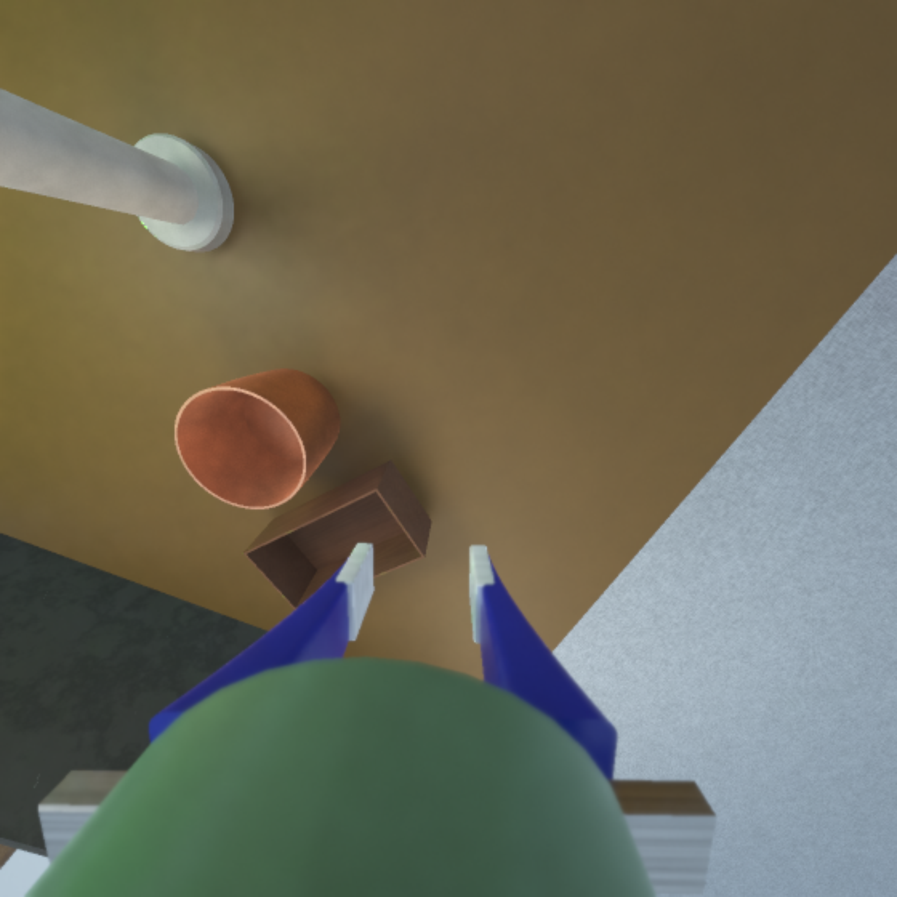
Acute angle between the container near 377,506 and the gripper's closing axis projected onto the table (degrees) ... 30
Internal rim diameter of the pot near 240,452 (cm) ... 11.7
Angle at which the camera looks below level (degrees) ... 66
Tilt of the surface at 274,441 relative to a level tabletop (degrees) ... 1
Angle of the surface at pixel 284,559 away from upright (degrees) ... 0
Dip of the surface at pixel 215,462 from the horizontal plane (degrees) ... 89
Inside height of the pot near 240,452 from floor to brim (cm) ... 9.8
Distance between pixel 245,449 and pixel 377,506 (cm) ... 16.8
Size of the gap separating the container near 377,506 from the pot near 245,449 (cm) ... 4.1
